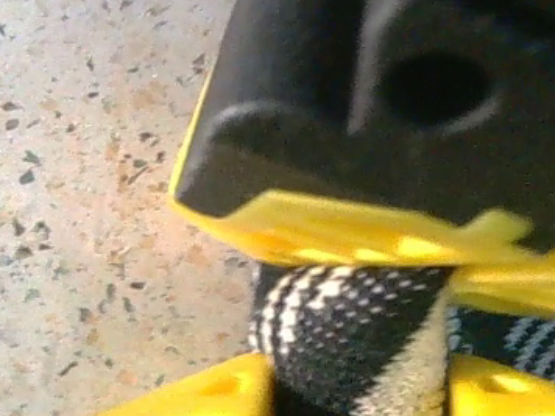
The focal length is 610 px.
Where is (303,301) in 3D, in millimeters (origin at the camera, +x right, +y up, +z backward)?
(3, -12, -79)

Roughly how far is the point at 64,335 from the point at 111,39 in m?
0.055

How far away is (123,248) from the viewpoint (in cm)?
11.6

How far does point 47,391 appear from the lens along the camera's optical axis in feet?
0.367

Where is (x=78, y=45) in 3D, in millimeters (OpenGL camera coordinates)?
(-37, 31, -118)

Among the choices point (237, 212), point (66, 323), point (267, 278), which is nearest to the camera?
point (237, 212)

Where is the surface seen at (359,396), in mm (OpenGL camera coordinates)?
(10, -23, -75)

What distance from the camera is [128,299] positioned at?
116mm

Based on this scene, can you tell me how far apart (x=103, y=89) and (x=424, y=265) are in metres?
0.074

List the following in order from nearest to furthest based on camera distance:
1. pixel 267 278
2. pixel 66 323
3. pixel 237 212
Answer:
pixel 237 212 → pixel 267 278 → pixel 66 323

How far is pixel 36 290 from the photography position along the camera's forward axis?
0.370ft

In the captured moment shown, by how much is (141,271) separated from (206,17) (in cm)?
5.2

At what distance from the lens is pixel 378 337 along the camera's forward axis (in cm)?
7.3

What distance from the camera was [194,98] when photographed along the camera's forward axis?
0.122 meters

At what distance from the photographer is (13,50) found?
0.115 metres

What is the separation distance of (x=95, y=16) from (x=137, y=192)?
3.5 centimetres

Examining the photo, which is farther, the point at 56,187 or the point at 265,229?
the point at 56,187

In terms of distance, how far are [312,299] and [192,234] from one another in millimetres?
47

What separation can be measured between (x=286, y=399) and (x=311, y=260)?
0.019 metres

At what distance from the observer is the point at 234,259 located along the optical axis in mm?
121

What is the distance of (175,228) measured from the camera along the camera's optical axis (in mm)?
119

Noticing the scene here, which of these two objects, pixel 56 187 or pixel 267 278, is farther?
pixel 56 187

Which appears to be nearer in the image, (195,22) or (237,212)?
(237,212)
